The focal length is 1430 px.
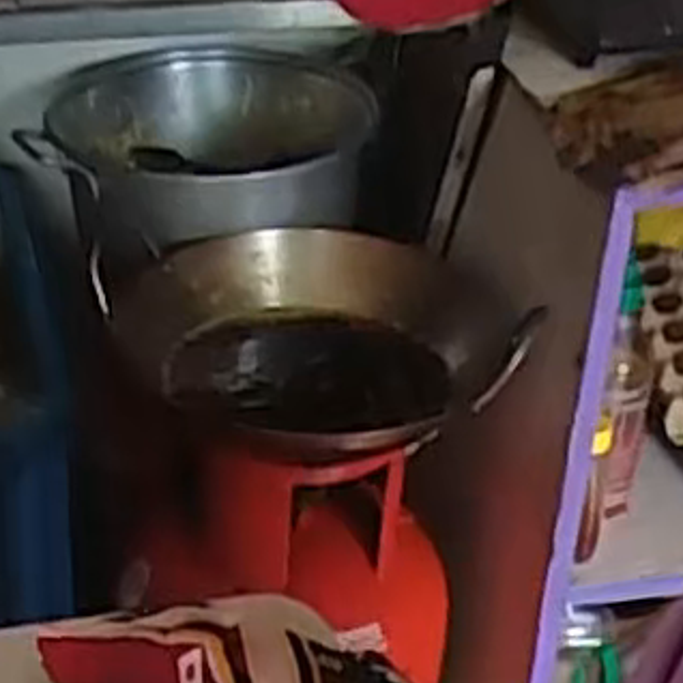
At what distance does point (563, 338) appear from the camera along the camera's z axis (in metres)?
1.195

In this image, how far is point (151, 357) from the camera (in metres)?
1.183

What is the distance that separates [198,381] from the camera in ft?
3.887

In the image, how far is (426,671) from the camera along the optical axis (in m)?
1.345

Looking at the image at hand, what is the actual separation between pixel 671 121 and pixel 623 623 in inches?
21.53

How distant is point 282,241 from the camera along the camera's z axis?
1.280 metres

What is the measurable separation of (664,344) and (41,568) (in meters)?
0.588

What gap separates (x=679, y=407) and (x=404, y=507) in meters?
0.257

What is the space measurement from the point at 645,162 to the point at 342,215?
0.351m

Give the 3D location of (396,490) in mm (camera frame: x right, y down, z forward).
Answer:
(48, 133, 1280)

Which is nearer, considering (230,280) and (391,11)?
(391,11)

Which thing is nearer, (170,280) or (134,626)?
(134,626)

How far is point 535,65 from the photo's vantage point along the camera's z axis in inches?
46.71

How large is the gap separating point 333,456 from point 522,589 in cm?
36.3

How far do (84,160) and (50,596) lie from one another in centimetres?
38.4

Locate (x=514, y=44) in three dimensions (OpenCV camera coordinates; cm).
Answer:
(13.9, -24.2, 118.3)

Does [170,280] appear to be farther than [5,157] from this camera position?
No

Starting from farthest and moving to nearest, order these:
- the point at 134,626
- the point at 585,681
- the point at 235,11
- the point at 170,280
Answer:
the point at 585,681, the point at 170,280, the point at 235,11, the point at 134,626

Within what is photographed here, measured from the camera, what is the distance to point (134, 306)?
1174 mm

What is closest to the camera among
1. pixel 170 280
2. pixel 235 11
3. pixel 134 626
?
pixel 134 626

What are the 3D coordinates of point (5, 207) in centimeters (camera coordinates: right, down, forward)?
(-33.1, -13.3, 139.0)

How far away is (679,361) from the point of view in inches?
51.18

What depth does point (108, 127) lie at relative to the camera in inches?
59.32
